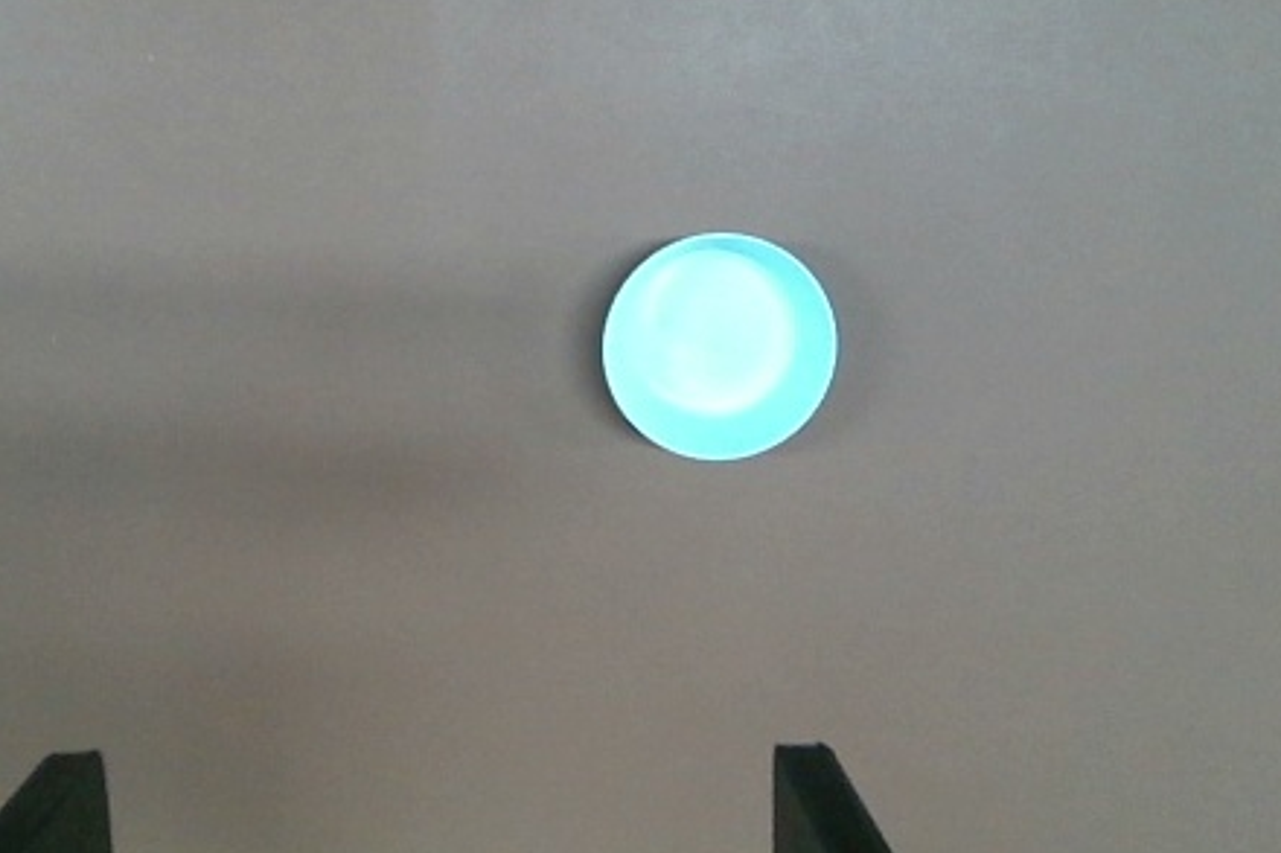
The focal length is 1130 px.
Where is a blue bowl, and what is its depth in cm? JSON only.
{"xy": [720, 350], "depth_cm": 62.0}
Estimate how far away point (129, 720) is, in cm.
70.4
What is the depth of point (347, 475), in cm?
66.0
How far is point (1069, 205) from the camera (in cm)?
60.0
